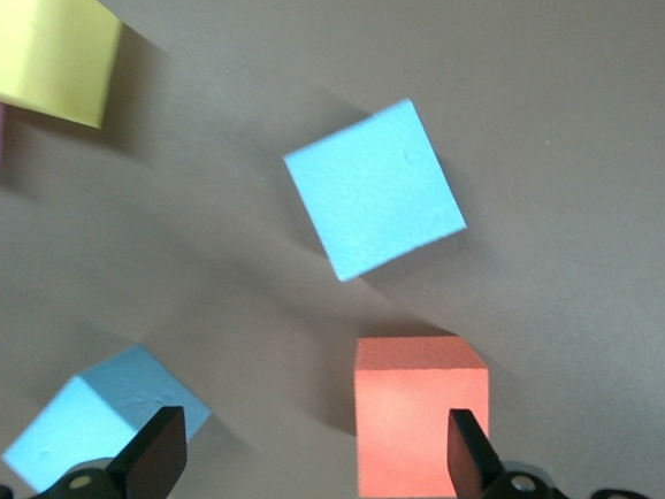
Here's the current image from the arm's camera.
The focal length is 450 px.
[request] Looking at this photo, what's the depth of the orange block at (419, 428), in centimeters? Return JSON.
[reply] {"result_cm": 19.9}
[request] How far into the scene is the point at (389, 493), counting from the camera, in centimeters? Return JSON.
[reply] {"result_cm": 20.3}
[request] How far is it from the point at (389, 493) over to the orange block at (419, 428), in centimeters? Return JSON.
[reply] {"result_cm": 3.5}
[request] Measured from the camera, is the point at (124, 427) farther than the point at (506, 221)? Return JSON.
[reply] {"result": false}
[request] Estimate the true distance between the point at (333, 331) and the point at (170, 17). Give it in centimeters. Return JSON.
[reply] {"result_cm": 20.1}
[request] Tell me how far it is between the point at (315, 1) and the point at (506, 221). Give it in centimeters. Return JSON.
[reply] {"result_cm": 16.1}
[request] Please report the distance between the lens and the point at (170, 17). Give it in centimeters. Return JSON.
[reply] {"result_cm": 25.7}
